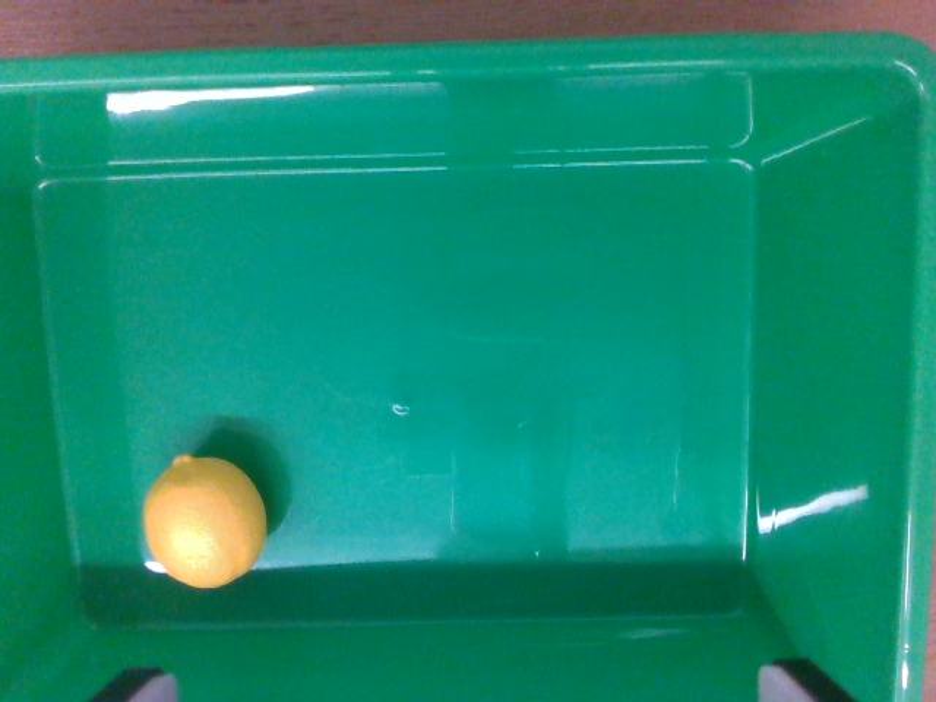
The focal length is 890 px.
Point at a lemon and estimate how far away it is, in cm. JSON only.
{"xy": [204, 524], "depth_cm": 40.3}
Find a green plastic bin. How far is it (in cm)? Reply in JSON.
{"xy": [819, 294], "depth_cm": 36.9}
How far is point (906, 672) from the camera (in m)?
0.33
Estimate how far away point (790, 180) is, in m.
0.39
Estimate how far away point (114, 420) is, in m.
0.45
